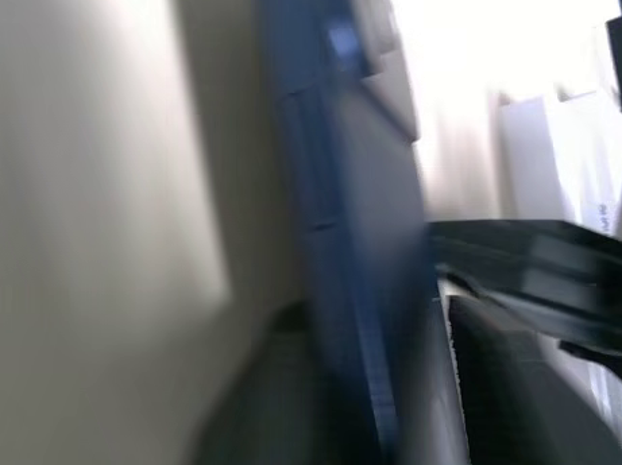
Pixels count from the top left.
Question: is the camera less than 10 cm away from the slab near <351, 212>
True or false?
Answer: True

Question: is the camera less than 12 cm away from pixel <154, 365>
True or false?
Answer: True

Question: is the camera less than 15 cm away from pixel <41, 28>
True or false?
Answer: True

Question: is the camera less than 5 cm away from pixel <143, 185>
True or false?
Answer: False

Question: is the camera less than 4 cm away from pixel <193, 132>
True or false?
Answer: False

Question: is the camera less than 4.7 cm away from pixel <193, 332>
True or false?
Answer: False

